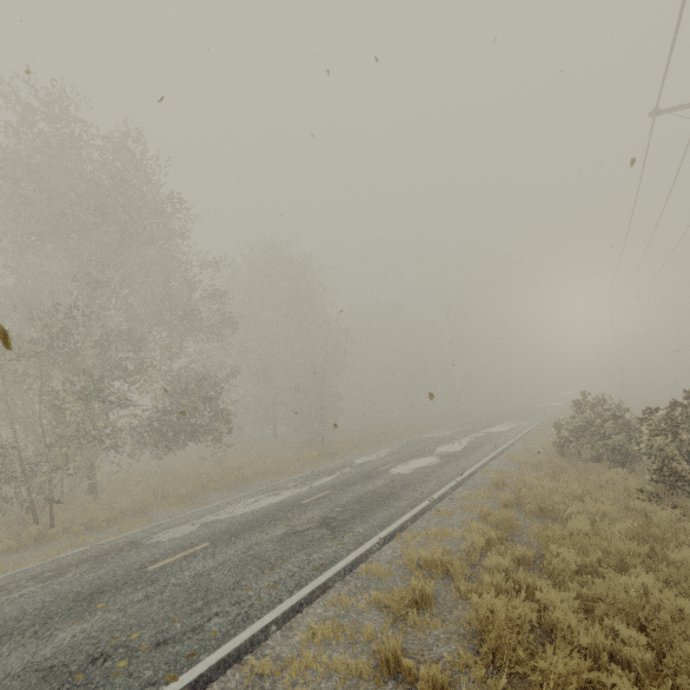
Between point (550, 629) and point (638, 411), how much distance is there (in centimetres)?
3163

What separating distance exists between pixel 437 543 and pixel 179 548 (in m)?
6.21

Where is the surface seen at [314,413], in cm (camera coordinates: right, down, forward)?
(-213, 504, 2685)

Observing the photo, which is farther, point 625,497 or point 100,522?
point 100,522

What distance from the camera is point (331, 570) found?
738cm

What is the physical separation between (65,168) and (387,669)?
63.9ft

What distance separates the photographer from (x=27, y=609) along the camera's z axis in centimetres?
674

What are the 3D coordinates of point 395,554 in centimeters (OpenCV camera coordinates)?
(111, 466, 818)

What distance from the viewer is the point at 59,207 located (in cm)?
1553

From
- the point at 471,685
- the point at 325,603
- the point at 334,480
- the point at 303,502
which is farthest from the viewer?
the point at 334,480

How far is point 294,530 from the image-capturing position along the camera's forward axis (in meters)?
9.60

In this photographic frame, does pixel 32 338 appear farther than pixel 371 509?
Yes

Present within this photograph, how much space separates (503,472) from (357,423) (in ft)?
101

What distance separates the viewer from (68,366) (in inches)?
515

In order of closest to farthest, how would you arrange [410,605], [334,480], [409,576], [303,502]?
[410,605] < [409,576] < [303,502] < [334,480]

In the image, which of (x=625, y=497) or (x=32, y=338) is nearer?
(x=625, y=497)

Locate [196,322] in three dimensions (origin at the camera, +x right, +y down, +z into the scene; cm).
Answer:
(-806, -116, 2060)

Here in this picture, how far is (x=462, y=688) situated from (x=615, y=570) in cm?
442

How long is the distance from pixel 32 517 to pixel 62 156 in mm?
13854

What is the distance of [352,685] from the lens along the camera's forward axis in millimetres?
4547

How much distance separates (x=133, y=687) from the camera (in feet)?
15.2
